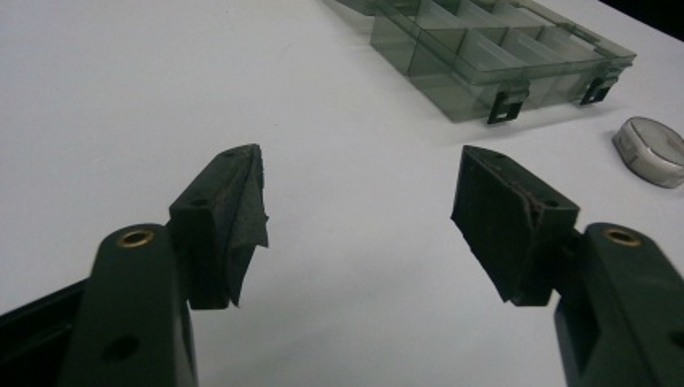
Depth-wise, which is further back, pixel (467, 128) or pixel (279, 241)?

pixel (467, 128)

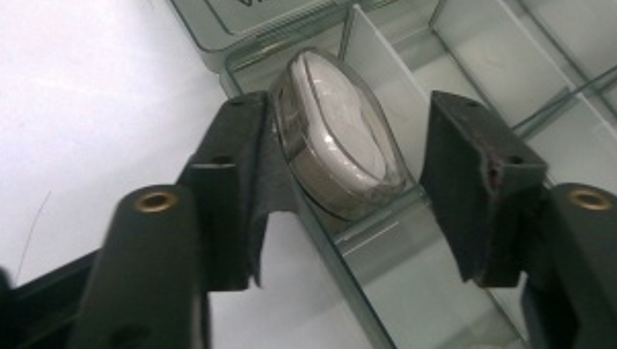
Depth-wise, which is further back, pixel (165, 113) or pixel (17, 325)?

pixel (165, 113)

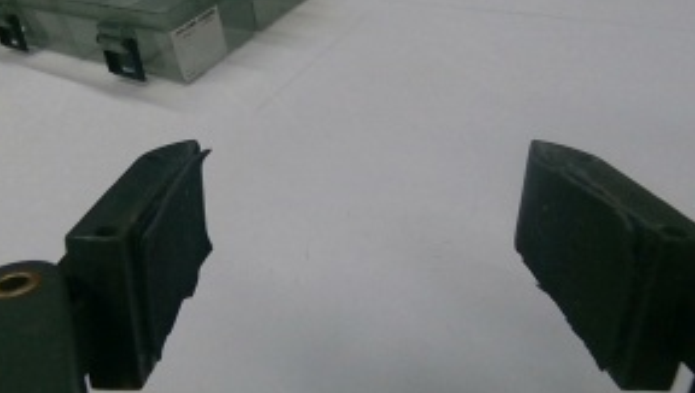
Depth-wise, which is further back, pixel (575, 288) or pixel (348, 143)?

pixel (348, 143)

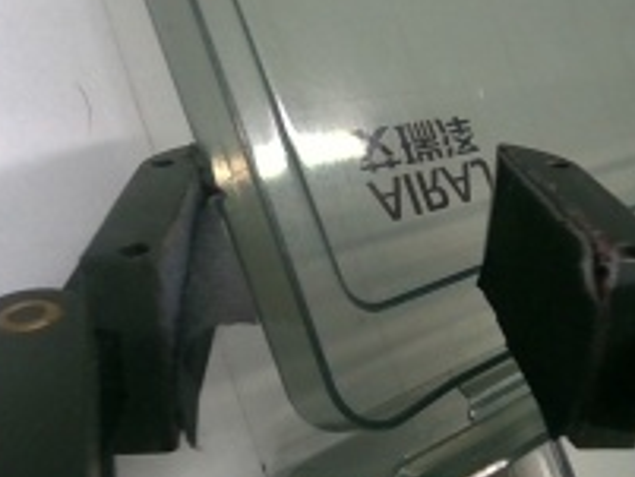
Depth-wise, which is further back, pixel (308, 462) or pixel (459, 475)?

pixel (308, 462)

